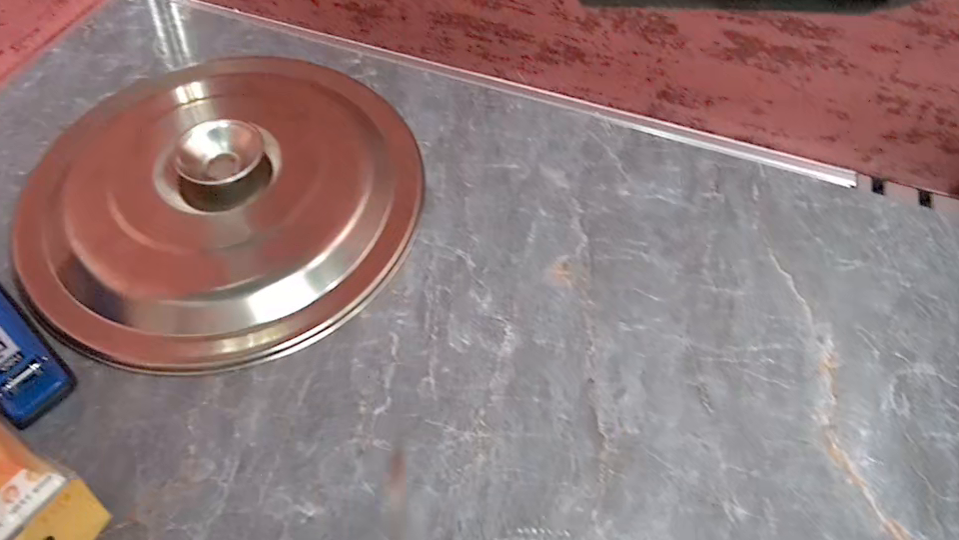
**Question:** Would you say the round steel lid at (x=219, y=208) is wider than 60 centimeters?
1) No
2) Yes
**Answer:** 1

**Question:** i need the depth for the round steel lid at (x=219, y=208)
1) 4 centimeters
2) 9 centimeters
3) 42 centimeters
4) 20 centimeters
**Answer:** 3

